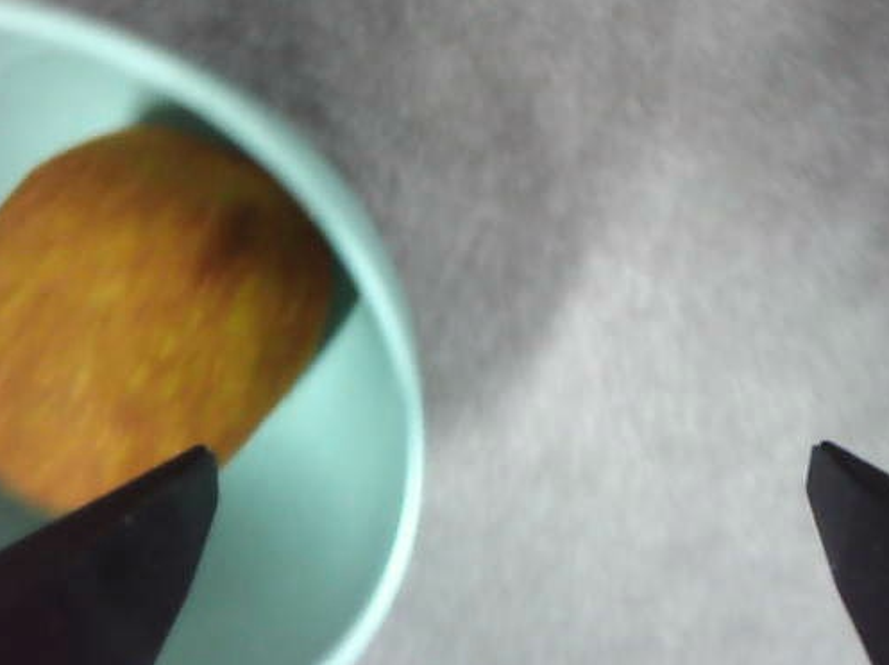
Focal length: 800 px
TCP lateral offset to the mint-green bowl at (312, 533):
left 4.1 centimeters
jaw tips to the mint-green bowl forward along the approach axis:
2.8 centimeters
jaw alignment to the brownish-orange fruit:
left 5.7 centimeters and up 2.5 centimeters
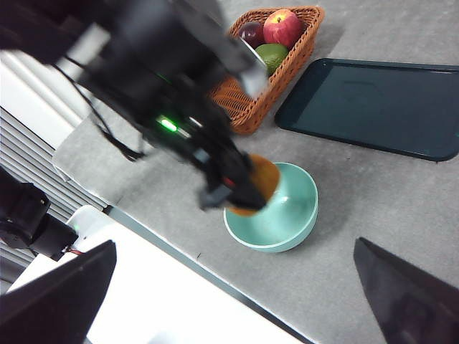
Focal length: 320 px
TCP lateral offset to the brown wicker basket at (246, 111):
right 1.7 centimeters
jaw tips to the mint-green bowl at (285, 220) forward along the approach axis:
26.8 centimeters
